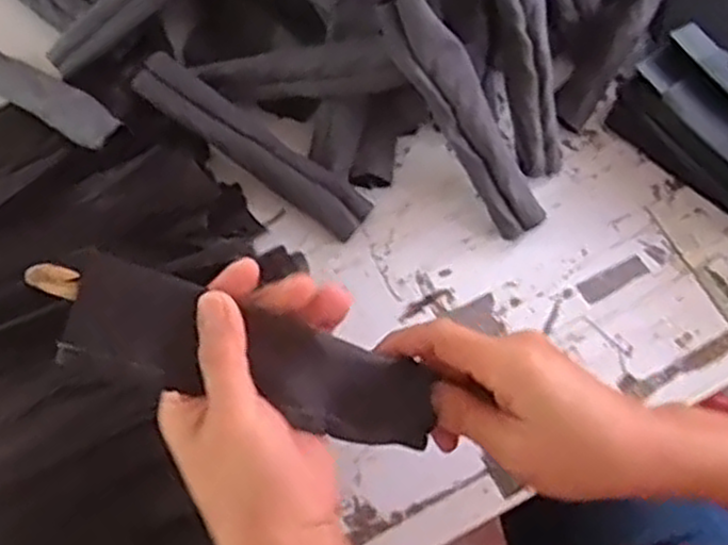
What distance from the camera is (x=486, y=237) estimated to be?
1.944 feet

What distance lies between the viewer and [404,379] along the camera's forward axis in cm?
41.3

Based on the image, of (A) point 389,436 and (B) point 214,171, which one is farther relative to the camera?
(B) point 214,171

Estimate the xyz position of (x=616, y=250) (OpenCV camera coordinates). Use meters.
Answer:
(0.178, -0.016, 0.596)

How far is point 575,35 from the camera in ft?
2.035

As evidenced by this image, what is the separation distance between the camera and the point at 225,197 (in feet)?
1.925

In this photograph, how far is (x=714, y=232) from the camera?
60.4 centimetres

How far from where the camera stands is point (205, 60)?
1.969 feet

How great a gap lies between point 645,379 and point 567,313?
0.214ft

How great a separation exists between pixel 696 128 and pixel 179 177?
36.0cm

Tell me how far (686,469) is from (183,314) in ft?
0.789

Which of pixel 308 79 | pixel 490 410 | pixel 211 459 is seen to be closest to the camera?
pixel 211 459

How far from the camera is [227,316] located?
0.373 m

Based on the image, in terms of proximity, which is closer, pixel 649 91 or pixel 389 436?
pixel 389 436

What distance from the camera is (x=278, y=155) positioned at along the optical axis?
0.571 meters

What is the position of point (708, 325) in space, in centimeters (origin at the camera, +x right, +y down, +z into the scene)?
(23.5, 3.5, 58.3)

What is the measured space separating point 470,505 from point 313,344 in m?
0.197

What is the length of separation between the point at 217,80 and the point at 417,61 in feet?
0.473

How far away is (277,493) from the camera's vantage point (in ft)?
1.205

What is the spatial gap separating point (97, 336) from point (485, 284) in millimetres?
301

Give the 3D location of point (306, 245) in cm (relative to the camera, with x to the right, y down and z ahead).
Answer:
(-4.2, -2.0, 58.7)

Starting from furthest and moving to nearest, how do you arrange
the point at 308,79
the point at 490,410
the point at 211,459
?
the point at 308,79
the point at 490,410
the point at 211,459

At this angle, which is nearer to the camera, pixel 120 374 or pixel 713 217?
pixel 120 374
